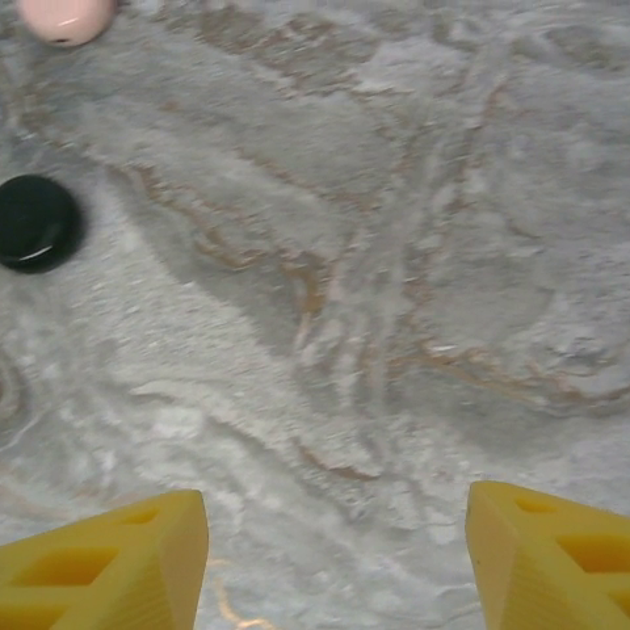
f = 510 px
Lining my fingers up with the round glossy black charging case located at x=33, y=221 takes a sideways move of 142 mm left.
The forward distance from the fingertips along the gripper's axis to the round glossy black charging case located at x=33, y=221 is 167 mm.
